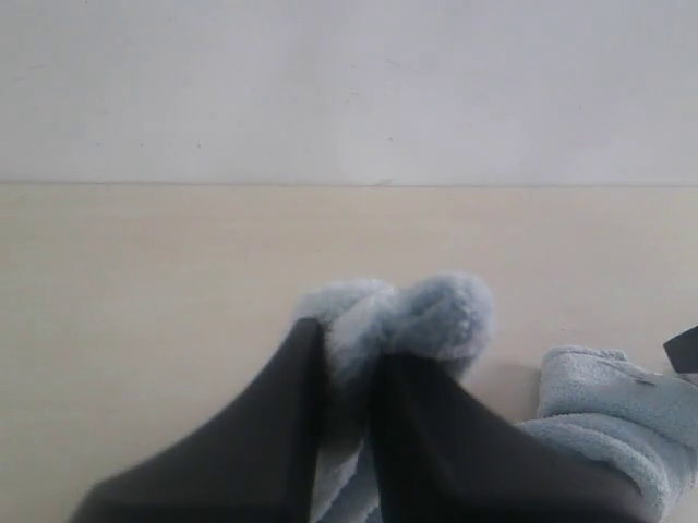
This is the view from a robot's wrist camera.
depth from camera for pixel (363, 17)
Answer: I'd estimate 0.482 meters.
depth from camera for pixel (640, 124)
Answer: I'd estimate 0.721 meters.
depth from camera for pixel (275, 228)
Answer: I'd estimate 0.549 meters.
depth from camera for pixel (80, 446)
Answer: I'd estimate 0.338 meters.
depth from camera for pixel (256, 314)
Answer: I'd estimate 0.455 meters.
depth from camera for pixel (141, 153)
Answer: I'd estimate 0.513 meters.
